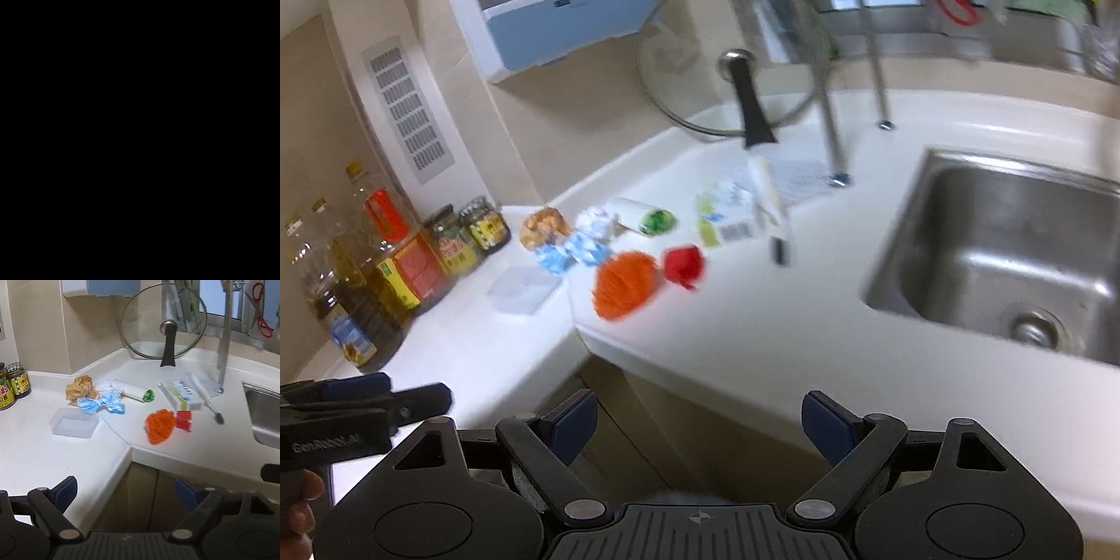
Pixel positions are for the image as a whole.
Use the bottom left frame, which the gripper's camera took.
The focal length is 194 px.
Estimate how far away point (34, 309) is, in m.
0.390
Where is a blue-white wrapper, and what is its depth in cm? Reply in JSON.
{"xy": [102, 400], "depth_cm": 40.7}
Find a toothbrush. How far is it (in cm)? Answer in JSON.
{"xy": [206, 400], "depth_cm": 42.7}
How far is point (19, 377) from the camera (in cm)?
47.7
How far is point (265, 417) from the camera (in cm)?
60.9
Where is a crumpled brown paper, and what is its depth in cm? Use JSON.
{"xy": [80, 390], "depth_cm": 39.1}
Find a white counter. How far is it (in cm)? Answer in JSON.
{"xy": [27, 449], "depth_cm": 33.7}
